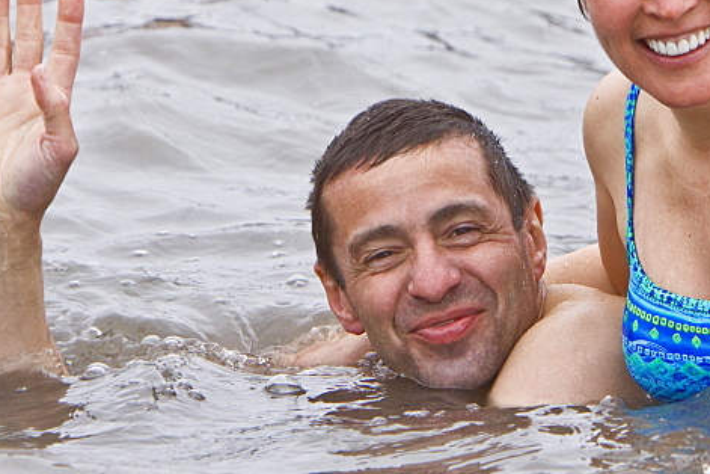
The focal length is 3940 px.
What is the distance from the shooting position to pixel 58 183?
34.2ft

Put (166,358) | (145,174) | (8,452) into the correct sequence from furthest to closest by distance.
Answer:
1. (145,174)
2. (166,358)
3. (8,452)

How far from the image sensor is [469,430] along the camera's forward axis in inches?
382

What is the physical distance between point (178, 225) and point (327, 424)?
5029 millimetres

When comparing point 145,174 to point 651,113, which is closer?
point 651,113

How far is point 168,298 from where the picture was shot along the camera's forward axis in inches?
532

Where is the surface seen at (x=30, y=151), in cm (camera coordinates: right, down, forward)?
(-85, -22, 1040)

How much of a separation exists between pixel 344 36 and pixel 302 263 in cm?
542

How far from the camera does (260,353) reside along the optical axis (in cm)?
1253

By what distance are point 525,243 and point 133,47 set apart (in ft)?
29.2

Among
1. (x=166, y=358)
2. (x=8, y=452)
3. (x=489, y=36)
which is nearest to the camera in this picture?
(x=8, y=452)

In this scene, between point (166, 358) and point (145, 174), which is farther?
point (145, 174)

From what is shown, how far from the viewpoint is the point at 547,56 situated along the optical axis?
1957cm

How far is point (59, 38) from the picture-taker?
34.4 ft

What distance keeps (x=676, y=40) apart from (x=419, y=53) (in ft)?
35.4

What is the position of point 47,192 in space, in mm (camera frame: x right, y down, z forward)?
(-811, -118, 10422)

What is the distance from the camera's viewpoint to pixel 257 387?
11304 mm

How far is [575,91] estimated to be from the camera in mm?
18464

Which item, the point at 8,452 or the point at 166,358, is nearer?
the point at 8,452

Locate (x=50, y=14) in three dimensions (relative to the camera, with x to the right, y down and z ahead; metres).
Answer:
(-1.60, -1.17, 20.81)

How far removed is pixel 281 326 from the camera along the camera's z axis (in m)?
13.2

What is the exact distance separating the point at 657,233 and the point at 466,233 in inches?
29.6

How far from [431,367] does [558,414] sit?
75 cm
